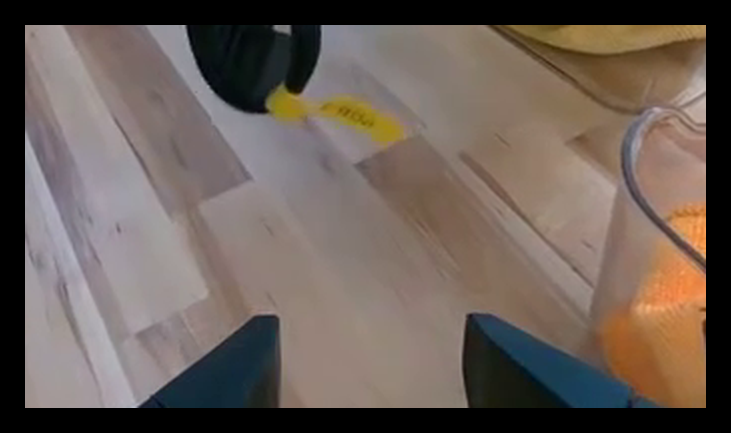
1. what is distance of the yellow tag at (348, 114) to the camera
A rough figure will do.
Around 34 centimetres
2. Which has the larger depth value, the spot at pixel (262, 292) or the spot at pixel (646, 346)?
The spot at pixel (262, 292)
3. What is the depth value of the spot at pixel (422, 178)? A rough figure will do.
Around 31 centimetres
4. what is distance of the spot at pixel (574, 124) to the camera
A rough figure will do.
Around 33 centimetres
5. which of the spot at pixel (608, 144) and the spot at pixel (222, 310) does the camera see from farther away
The spot at pixel (608, 144)
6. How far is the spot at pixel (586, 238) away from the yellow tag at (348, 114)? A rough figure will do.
Around 13 centimetres
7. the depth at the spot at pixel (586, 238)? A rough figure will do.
Around 28 centimetres
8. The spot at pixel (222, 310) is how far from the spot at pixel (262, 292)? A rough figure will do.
Around 2 centimetres
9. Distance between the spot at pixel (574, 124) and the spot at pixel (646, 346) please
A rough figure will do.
Around 16 centimetres
